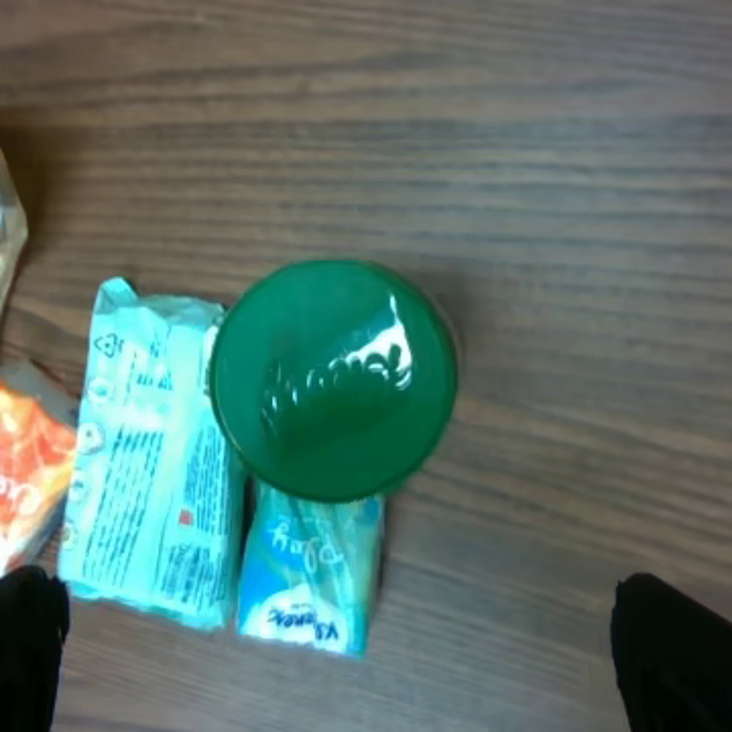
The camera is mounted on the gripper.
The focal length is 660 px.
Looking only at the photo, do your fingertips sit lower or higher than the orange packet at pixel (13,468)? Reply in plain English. The fingertips are lower in the photo.
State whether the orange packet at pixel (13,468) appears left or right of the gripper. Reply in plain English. Left, judging by the image.
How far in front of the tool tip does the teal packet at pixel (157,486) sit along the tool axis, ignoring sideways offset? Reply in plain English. About 13.5 centimeters along the axis.
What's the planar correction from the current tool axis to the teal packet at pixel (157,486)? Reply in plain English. The gripper should go 7.4 centimeters left and 7.5 centimeters down.
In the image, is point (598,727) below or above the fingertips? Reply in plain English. Point (598,727) appears below the fingertips in the image.
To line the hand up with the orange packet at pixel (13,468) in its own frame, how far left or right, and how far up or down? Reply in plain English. Move 13.2 centimeters left and 7.2 centimeters down.
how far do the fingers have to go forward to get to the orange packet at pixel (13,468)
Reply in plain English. About 14.2 centimeters.
